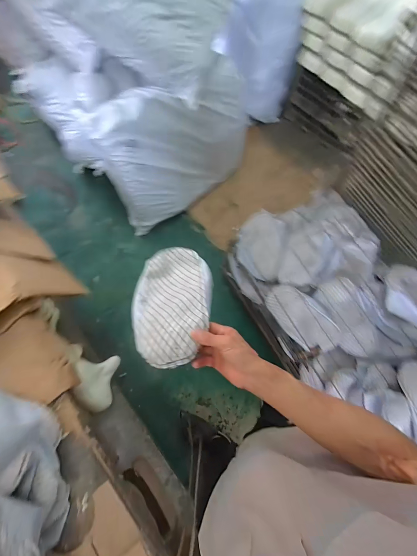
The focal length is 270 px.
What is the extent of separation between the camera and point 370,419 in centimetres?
41.1

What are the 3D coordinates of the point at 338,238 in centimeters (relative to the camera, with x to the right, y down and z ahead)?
(59.2, -18.1, 122.1)

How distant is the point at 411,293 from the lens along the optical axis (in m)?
1.233

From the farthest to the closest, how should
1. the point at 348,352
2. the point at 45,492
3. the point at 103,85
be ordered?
the point at 103,85 → the point at 348,352 → the point at 45,492

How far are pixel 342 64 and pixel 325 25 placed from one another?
0.222m

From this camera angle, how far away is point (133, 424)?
1.233 m

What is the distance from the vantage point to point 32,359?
29.91 inches

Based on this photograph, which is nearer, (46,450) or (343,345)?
(46,450)

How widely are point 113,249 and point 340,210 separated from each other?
1.226 m

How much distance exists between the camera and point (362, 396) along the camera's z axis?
0.977 metres

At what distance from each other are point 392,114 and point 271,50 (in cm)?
95.3

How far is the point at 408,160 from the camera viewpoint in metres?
1.128

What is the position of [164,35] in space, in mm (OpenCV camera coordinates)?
(-187, -1039, 1152)

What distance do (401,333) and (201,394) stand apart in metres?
0.969

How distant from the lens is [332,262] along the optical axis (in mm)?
1180

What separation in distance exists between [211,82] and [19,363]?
4.645 ft

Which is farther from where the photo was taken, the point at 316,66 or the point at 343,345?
the point at 316,66

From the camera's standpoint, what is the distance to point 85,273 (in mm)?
1807

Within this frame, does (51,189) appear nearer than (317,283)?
No

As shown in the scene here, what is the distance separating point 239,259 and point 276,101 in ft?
4.683

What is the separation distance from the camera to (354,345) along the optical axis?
3.521ft

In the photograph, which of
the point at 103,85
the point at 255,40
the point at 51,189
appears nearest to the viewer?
the point at 103,85

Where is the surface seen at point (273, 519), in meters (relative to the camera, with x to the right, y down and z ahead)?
(0.074, 0.275, 0.306)
